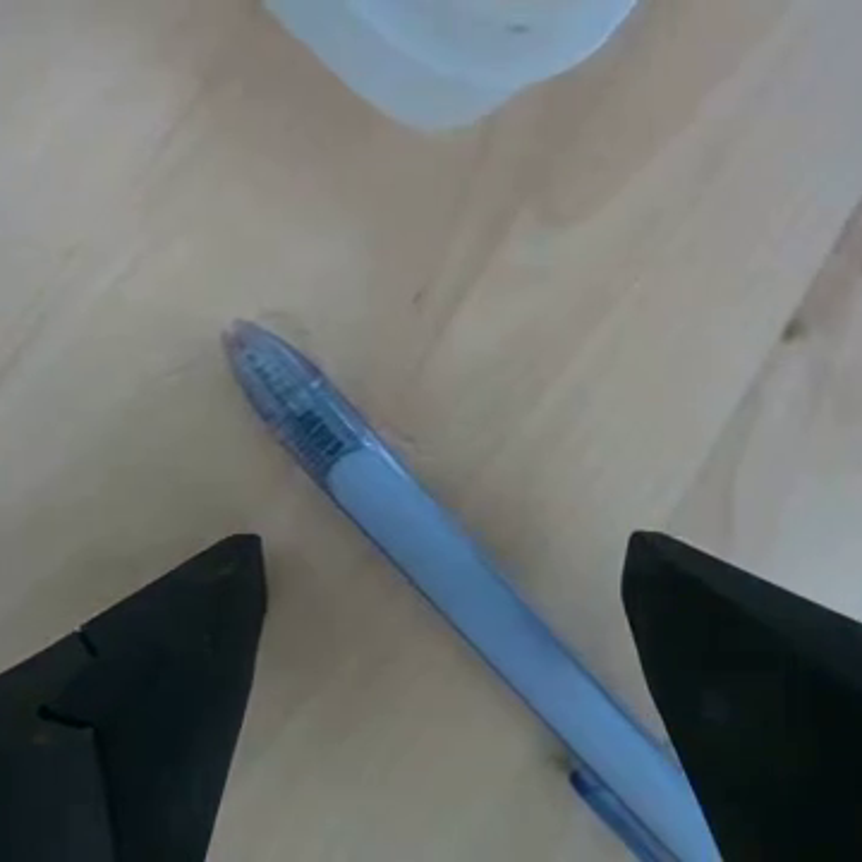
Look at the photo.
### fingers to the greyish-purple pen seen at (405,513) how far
11 millimeters

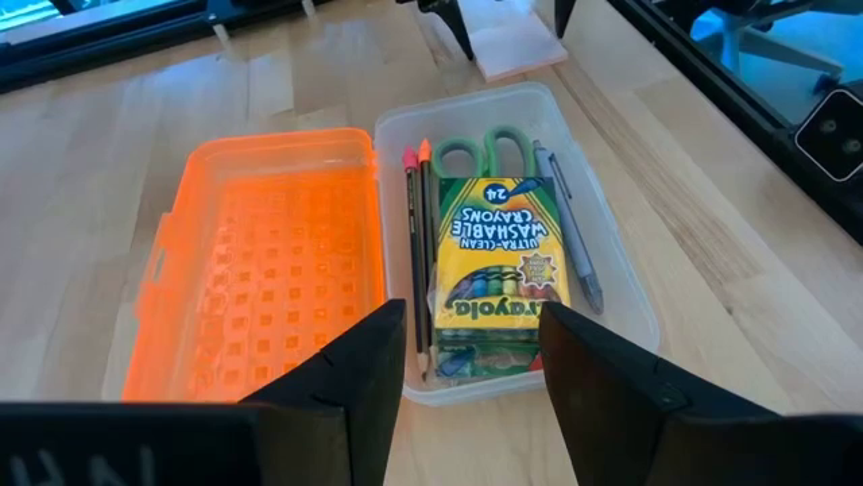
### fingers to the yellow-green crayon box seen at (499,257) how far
135 millimeters

